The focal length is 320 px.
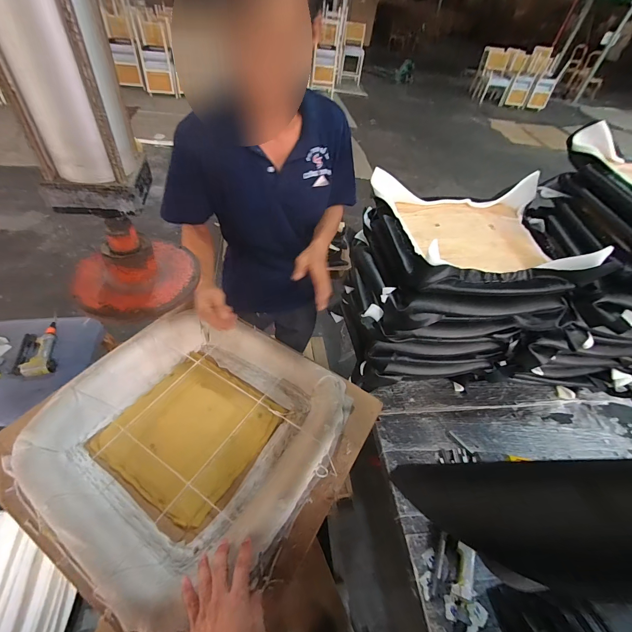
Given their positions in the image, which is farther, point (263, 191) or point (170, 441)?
point (263, 191)

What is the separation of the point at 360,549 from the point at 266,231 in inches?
56.06

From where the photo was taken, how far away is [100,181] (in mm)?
275

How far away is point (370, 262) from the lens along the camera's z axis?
44.59 inches

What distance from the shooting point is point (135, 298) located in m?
0.35

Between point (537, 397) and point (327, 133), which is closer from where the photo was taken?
point (327, 133)

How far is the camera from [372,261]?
112.2 cm

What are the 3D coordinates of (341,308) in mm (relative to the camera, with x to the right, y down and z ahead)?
(109, -30, 1399)

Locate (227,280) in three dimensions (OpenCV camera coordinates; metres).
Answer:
(-0.299, -0.115, 1.054)

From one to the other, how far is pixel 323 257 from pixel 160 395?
0.51m

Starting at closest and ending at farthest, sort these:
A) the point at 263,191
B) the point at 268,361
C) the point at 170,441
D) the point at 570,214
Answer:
1. the point at 170,441
2. the point at 263,191
3. the point at 268,361
4. the point at 570,214

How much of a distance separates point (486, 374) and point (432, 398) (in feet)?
0.68

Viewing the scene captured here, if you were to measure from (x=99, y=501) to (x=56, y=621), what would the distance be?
3.165 ft

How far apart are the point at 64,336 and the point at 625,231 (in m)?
1.81

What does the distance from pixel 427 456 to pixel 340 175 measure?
0.89 m

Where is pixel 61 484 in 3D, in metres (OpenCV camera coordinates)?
(-0.481, 0.318, 0.567)

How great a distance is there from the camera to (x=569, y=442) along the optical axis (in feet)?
3.60

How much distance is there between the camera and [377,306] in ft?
3.17

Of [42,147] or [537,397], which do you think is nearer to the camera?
[42,147]

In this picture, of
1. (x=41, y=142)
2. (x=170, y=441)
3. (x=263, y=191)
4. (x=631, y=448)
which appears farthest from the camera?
(x=631, y=448)

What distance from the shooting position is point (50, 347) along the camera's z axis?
115.1 cm

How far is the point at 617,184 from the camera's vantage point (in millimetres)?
865

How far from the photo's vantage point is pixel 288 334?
49.75 inches
